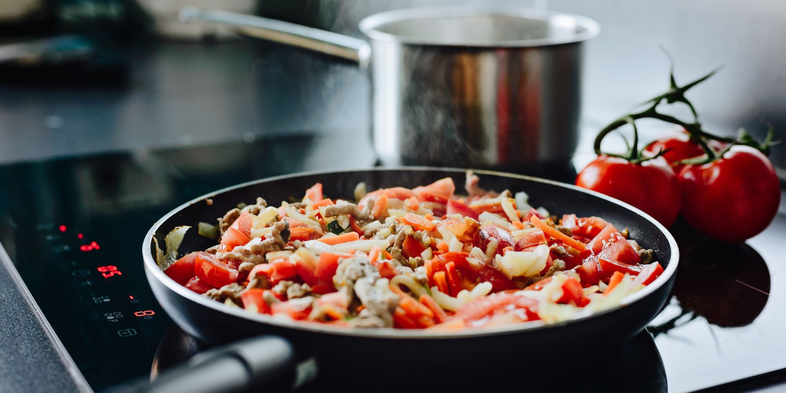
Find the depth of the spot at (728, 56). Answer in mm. Close to 799 millimetres.
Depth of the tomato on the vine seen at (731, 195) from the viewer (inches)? I'd estimate 25.5 inches.
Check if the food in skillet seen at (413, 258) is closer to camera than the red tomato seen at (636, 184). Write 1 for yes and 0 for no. 1
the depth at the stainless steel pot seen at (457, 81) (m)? Roughly 0.710 metres from the viewpoint.
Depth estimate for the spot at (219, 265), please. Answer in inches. It's about 21.2 inches away.
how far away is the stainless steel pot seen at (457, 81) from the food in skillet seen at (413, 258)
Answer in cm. About 20.1 centimetres, straight-line.
